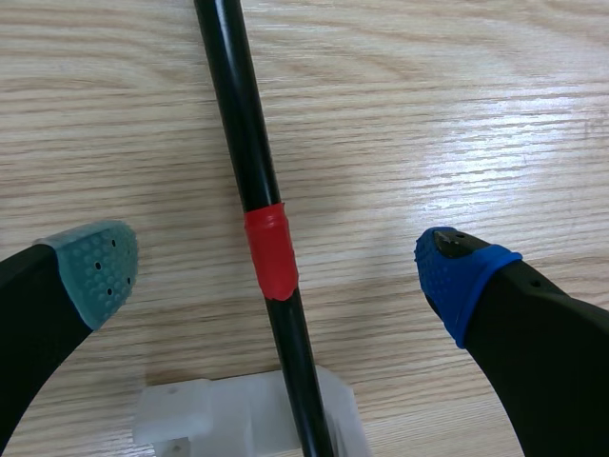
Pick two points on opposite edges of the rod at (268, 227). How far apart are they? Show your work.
Actual span ~ 1.3 cm
Edges: (247, 232), (287, 223)
Apparent span = sqrt((287 - 247)**2 + (232 - 223)**2) = 41 px
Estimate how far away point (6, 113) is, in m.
0.114
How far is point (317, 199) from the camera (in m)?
0.146
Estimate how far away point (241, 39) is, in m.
0.096
